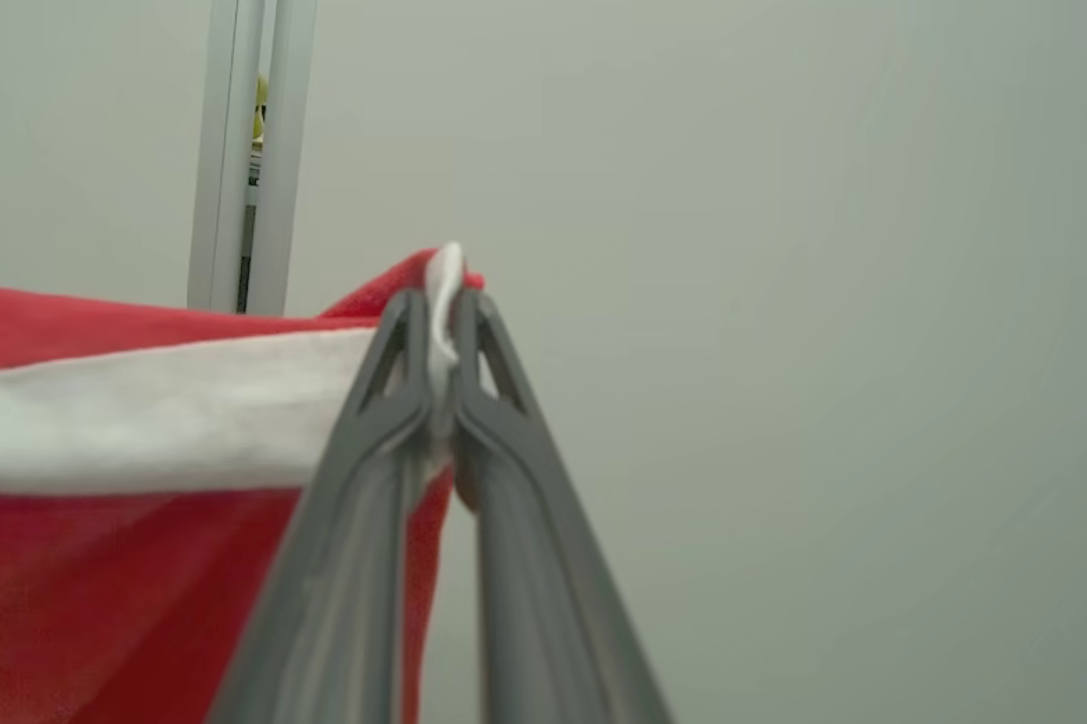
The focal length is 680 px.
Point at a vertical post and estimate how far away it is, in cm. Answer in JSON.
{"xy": [267, 47], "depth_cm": 52.9}
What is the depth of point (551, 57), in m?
0.52
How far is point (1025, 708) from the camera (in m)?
0.55
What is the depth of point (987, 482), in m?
0.53
